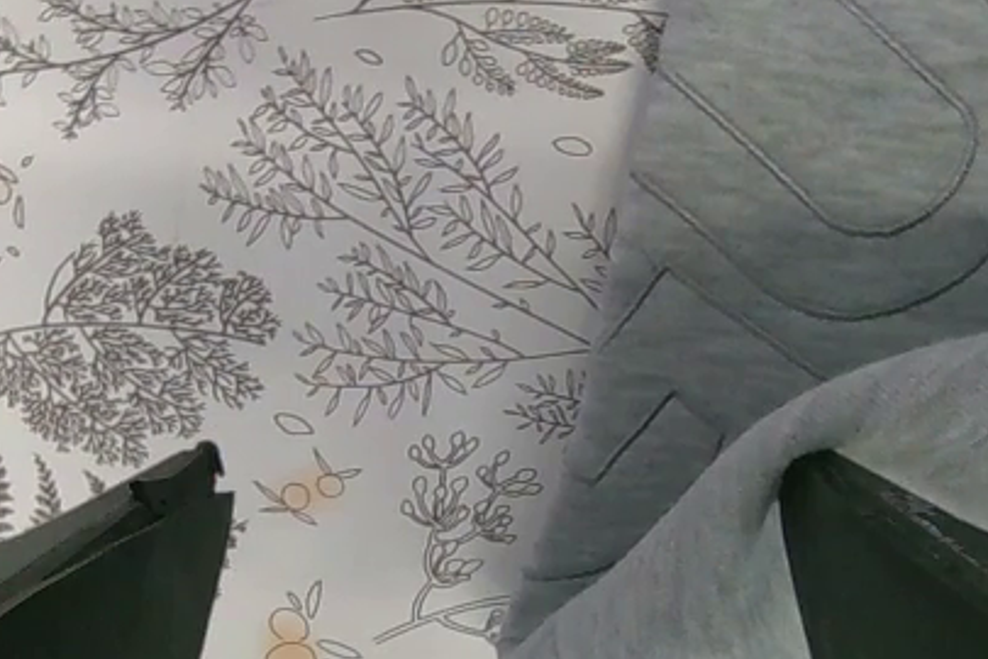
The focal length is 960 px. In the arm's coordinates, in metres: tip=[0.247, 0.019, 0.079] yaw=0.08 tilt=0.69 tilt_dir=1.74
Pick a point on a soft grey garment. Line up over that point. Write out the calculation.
Soft grey garment: at (957, 235)
Going straight down, the gripper lands at: (530, 380)
Offset right in the image ≈ 0.088 m
Offset up in the image ≈ 0.033 m
Image right, in the arm's axes = (cos(yaw), sin(yaw)) = (cos(0.08), sin(0.08)) = (0.997, 0.080)
Image up, in the arm's axes = (-sin(yaw), cos(yaw)) = (-0.080, 0.997)
Move = offset right × image right + offset up × image up = 0.088 × (0.997, 0.080) + 0.033 × (-0.080, 0.997) = (0.085, 0.040) m
Goal = tip + move = (0.247, 0.019) + (0.085, 0.040) = (0.332, 0.059) m
Distance to move = √(0.085² + 0.040²) = 0.094 m
Lined up already (within 0.02 m)? 0.094 ≥ 0.02, so no
